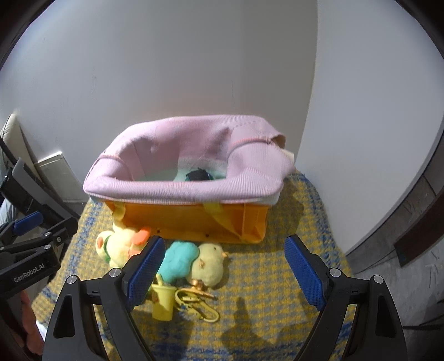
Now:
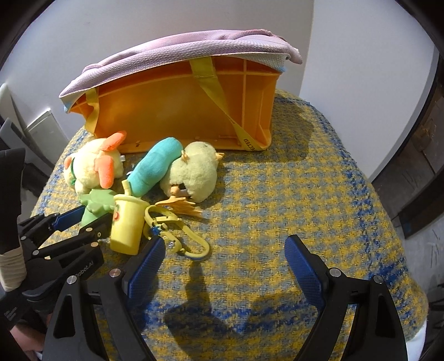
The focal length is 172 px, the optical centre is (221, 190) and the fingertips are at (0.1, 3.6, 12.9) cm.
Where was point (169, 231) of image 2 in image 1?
[192, 306]
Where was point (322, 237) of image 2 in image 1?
[295, 307]
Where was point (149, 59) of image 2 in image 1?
[170, 197]
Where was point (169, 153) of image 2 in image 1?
[190, 258]
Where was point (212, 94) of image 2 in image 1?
[219, 220]
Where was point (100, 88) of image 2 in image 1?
[127, 202]
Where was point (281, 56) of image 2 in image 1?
[274, 197]
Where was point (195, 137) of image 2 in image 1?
[205, 232]
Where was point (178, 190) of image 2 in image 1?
[197, 283]
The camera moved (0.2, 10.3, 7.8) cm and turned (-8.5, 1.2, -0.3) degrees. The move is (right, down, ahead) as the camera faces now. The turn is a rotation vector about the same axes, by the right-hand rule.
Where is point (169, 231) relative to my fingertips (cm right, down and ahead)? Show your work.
Match in image 1: (192, 306)
Lens distortion: too large to triangulate
Depth by eye ≈ 16.8 cm
Right of the camera ≈ -5.4 cm
Down from the camera ≈ 4.1 cm
Offset = (right, down, depth) - fingertips = (-5.4, 4.1, 16.8) - (0.1, 3.6, 12.9) = (-5.5, 0.5, 3.9) cm
Is that point where the fingertips would close? no
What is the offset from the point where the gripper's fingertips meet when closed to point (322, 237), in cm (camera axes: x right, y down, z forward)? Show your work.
Match in image 1: (295, 307)
Lens distortion: too large to triangulate
Depth by eye ≈ 15.0 cm
Right of the camera ≈ 10.4 cm
Down from the camera ≈ 4.8 cm
Offset = (right, down, depth) - fingertips = (10.4, 4.8, 15.0) - (0.1, 3.6, 12.9) = (10.3, 1.2, 2.1) cm
Is that point where the fingertips would close? no
